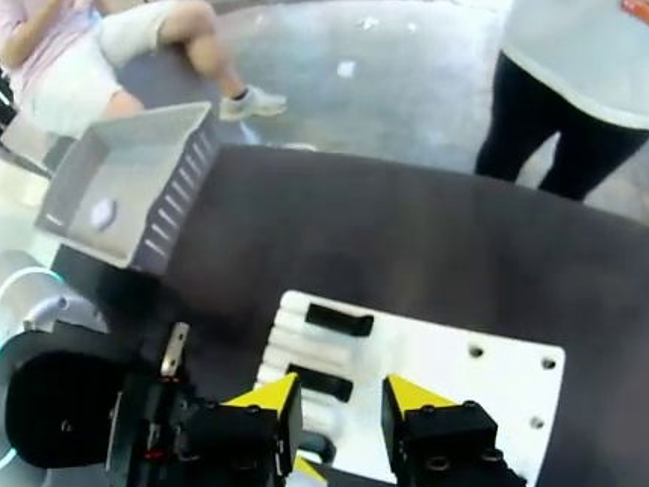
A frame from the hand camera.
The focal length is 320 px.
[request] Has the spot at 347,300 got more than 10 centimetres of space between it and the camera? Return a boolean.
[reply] true
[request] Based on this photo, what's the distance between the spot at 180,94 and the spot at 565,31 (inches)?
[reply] 42.3 inches
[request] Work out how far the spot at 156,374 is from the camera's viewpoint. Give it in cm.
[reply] 13.5 centimetres
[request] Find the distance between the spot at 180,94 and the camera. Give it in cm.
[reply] 93.7 centimetres
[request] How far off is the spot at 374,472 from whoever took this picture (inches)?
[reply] 9.2 inches
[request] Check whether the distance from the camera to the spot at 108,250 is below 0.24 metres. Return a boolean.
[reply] false
